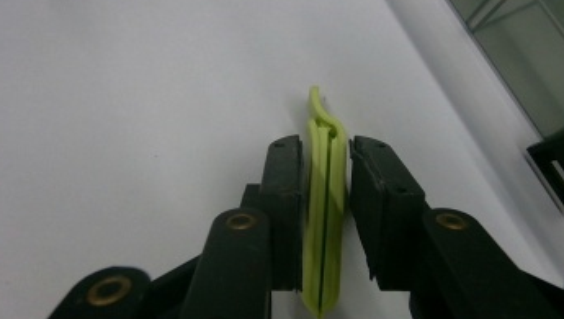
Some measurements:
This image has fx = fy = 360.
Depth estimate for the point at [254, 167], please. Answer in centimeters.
~11.6cm

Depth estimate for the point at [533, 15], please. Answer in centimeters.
~9.6cm

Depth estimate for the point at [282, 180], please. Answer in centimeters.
~7.3cm

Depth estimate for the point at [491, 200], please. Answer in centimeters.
~11.4cm

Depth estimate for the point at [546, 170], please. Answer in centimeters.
~10.9cm

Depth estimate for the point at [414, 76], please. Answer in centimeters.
~12.2cm

